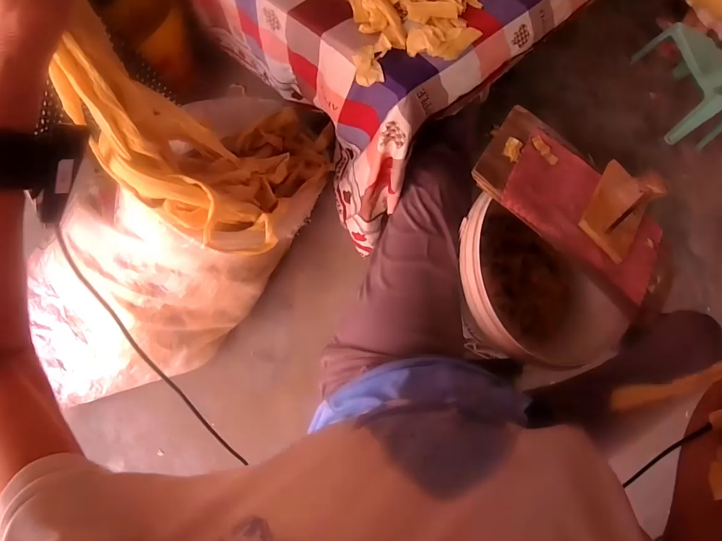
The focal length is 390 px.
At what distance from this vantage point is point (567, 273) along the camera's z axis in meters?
0.74

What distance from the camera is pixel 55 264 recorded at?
625 mm

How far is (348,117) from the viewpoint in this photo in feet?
1.86

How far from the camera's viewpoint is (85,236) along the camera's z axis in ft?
1.90

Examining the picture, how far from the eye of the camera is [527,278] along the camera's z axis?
2.423 ft

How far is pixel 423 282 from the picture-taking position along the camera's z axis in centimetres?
53.6

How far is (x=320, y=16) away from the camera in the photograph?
0.45 metres

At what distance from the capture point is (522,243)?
76.3 cm

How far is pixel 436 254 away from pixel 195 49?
79.2 centimetres

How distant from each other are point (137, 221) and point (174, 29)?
0.60 meters

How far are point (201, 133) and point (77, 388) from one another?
2.180 feet

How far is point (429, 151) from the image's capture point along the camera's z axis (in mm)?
583

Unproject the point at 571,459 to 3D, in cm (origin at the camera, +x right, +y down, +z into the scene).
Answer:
(15.5, 13.1, 22.3)

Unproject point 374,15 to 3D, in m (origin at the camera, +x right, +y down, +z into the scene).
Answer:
(0.026, -0.343, 0.438)

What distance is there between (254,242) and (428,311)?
282 millimetres

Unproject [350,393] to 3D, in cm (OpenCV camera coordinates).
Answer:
(-1.2, 14.7, 45.2)
